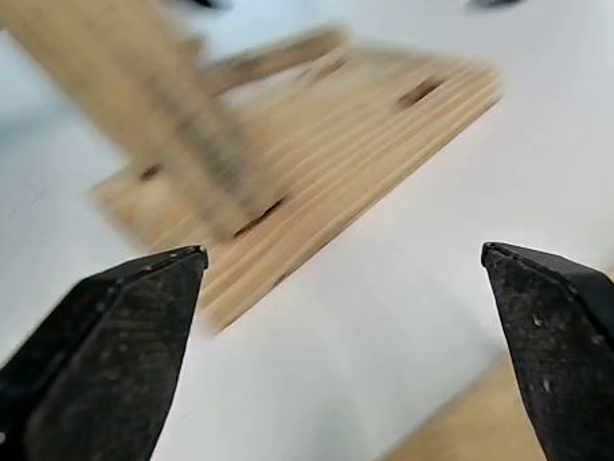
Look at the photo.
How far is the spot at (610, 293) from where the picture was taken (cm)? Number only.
6.1

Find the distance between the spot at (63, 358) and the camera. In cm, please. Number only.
5.7

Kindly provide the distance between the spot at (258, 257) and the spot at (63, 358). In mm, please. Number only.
154

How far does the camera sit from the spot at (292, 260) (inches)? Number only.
8.4

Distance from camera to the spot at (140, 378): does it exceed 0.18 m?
No.

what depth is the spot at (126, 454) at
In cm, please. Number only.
6.8

